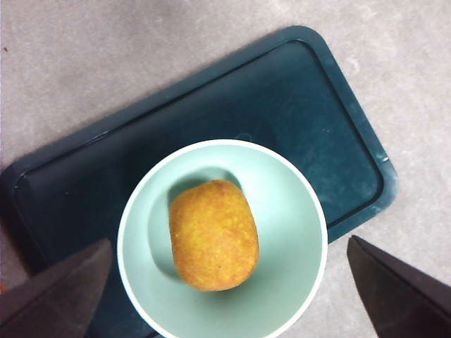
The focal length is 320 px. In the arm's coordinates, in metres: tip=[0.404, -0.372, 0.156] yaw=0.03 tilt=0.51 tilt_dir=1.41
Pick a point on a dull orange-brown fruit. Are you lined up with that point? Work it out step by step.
Dull orange-brown fruit: at (213, 236)
Going straight down, the gripper lands at: (220, 235)
Offset right in the picture: about -0.004 m
Offset up in the picture: about 0.000 m
Picture right, in the arm's axes = (cos(yaw), sin(yaw)) = (cos(0.03), sin(0.03)) = (1.000, 0.030)
Picture up, in the arm's axes = (-sin(yaw), cos(yaw)) = (-0.030, 1.000)
Move = offset right * picture right + offset up * picture up = -0.004 * (1.000, 0.030) + 0.000 * (-0.030, 1.000) = (-0.004, 0.000) m
New position = tip + move = (0.404, -0.372) + (-0.004, 0.000) = (0.400, -0.372) m
Distance to move = sqrt((-0.004)^2 + 0.000^2) = 0.004 m
Lined up (within 0.02 m)? 0.004 < 0.02, so yes
